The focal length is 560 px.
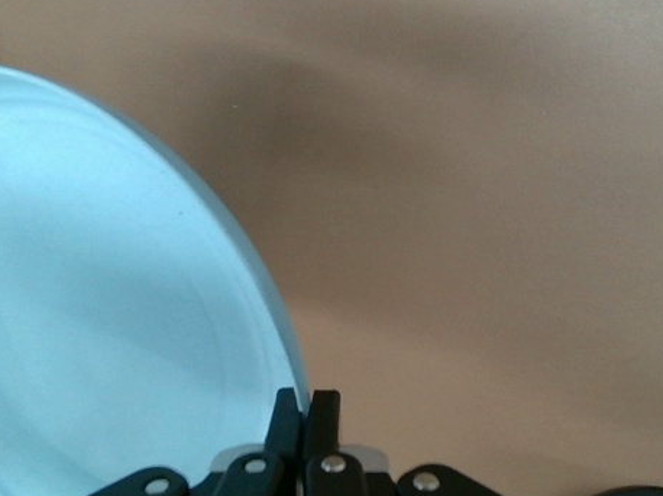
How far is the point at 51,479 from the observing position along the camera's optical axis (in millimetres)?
230

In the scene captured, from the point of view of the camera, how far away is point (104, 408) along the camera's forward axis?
21.3cm

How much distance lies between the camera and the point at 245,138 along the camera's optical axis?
469mm

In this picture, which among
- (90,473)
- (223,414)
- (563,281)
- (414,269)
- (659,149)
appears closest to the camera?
(223,414)

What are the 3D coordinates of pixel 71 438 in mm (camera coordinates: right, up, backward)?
(-101, -74, -224)

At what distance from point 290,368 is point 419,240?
310 mm

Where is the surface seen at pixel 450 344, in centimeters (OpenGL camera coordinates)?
(10.3, -8.3, -48.5)

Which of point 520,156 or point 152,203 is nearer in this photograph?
point 152,203

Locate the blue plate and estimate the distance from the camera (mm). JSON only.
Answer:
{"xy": [54, 313], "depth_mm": 206}

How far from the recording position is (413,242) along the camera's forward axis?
0.46 meters

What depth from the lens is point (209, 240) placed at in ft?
0.54

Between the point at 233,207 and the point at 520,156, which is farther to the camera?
the point at 233,207

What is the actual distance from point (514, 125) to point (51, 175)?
31.8 centimetres

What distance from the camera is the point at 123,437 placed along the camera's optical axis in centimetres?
21.5

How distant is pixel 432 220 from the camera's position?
44.5 cm

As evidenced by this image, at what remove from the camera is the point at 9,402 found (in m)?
0.23

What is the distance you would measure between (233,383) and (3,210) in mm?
99

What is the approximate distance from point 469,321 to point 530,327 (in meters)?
0.05
